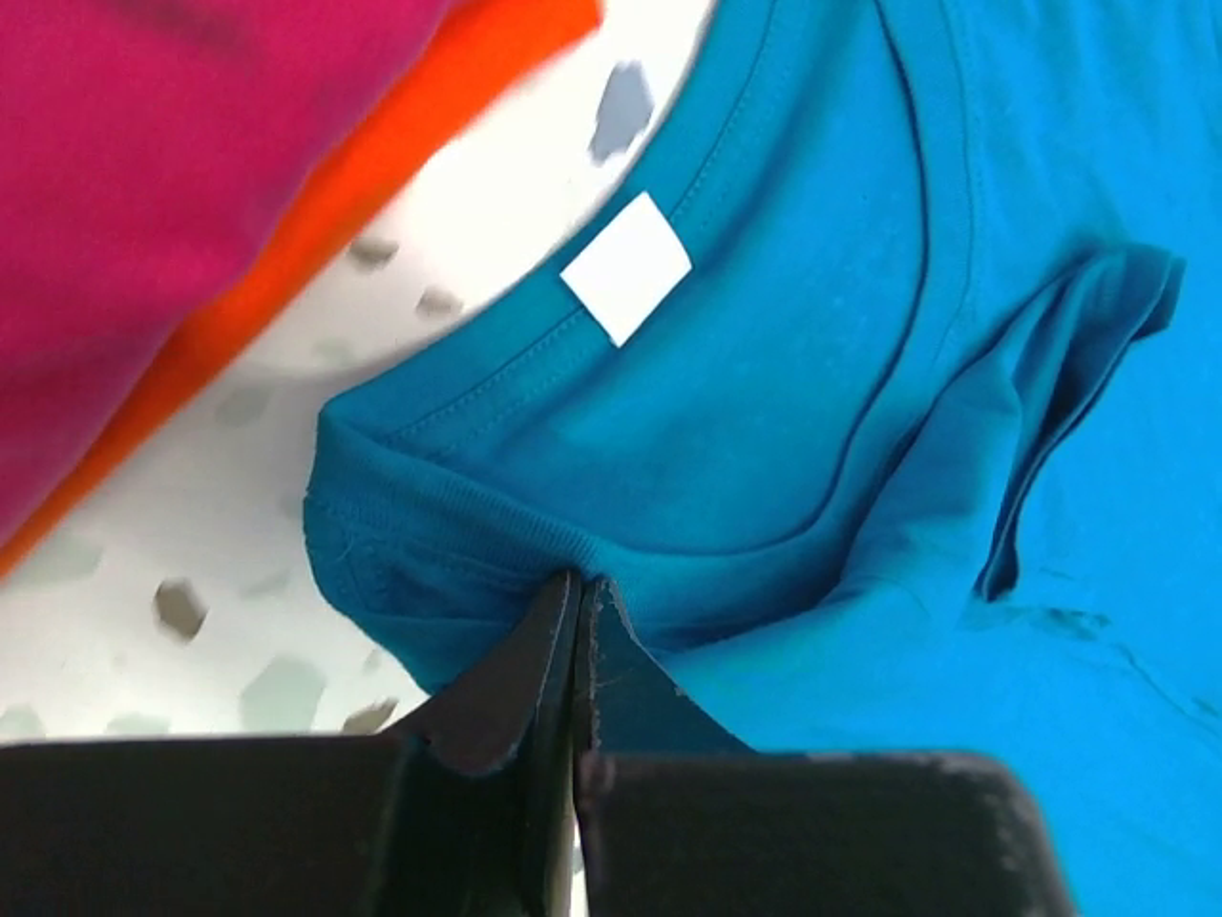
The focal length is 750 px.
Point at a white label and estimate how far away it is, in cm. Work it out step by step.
Position in the image: (634, 262)
Edges: (589, 310), (671, 227)
Apparent span = √((671 − 589)² + (310 − 227)²) = 117 px
Physical span ≈ 2.7 cm
Distance from the camera = focal length × physical span ÷ apparent span = 750 × 2.7 ÷ 117 = 17.3 cm
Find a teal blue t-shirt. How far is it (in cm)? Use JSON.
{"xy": [892, 476], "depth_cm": 22.0}
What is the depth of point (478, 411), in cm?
16.0
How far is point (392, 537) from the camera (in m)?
0.152
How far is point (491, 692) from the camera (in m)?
0.087
